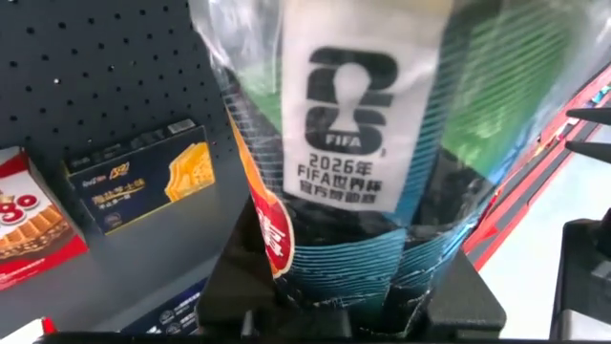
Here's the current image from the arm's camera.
[request] Find the depth of the spot at pixel <106, 325>. Measure in millimetres.
[reply] 315 mm
[request] Compute the depth of the spot at pixel <179, 311> in camera coordinates. Measure in millimetres.
[reply] 226 mm
[request] For the spot at pixel <146, 109> and the spot at pixel <63, 137>, whose distance to the camera is larger?
[reply] the spot at pixel <146, 109>
[request] What is the distance between the camera and the spot at pixel <22, 101> (millimetres)?
[reply] 291 mm
[request] What is the Euclidean distance between the spot at pixel <179, 311> and the spot at pixel <146, 109> (millimetres)?
[reply] 259 mm
[request] Tell me the distance from the camera to the spot at pixel <99, 290>. Measure in millimetres.
[reply] 342 mm
[request] how far away is the spot at pixel <64, 109> from the spot at pixel <99, 290>
Measure in millimetres.
[reply] 196 mm
[request] Depth of the spot at pixel <64, 109> from the viewer (millimetres)?
[reply] 319 mm
